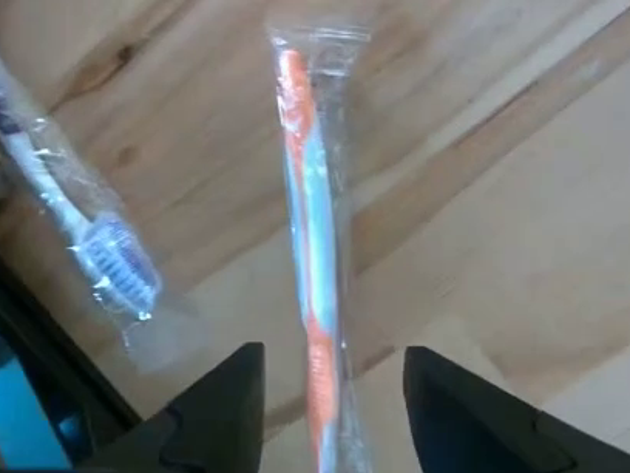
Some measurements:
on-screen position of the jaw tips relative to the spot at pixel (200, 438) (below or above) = Above
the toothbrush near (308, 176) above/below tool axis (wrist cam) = Up 3 cm
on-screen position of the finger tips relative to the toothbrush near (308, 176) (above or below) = Below
